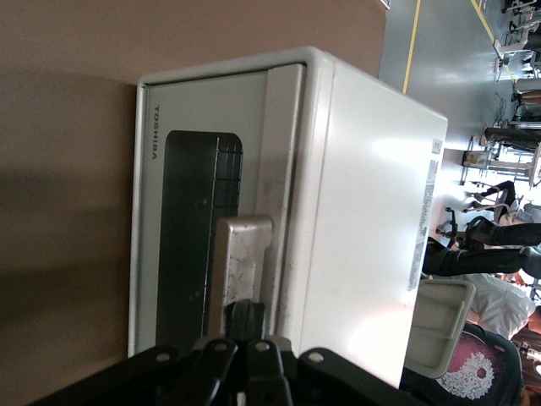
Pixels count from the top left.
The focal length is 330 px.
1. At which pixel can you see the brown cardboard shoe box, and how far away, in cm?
not in view
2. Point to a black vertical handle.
no black vertical handle in this image
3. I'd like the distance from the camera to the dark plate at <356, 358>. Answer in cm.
dark plate not visible
